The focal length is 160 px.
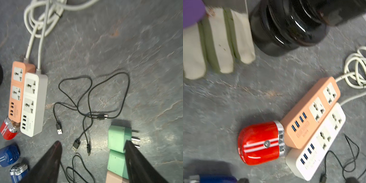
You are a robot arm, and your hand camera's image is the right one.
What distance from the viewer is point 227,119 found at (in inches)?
9.62

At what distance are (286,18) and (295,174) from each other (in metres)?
0.245

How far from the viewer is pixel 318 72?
351 mm

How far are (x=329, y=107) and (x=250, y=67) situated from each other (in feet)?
0.565

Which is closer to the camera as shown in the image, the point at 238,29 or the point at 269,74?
the point at 238,29

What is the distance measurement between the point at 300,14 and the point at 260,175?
23.2 centimetres

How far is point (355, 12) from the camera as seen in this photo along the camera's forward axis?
5.96 inches

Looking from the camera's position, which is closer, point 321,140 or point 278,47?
point 278,47

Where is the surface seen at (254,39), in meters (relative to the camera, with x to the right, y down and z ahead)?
(-0.031, -0.081, 0.274)

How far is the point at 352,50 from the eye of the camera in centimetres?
43.3

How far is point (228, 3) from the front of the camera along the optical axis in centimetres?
25.3

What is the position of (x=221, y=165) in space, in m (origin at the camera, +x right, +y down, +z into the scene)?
(-0.073, 0.097, 0.234)

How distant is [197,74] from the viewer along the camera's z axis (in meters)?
0.219

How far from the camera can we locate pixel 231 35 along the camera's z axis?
252mm

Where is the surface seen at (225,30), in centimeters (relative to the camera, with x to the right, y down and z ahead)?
(-6.9, -8.3, 24.8)

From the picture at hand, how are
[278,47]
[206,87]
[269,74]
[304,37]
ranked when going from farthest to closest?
[269,74] → [278,47] → [206,87] → [304,37]

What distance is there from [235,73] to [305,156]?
0.174 metres

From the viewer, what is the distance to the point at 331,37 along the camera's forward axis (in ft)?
1.273

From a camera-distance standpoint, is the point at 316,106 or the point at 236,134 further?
the point at 316,106

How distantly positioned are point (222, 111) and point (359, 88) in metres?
0.367

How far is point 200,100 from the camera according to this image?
23.1 cm

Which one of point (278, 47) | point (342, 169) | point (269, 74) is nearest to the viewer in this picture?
point (278, 47)

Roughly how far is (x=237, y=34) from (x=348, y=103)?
0.313m
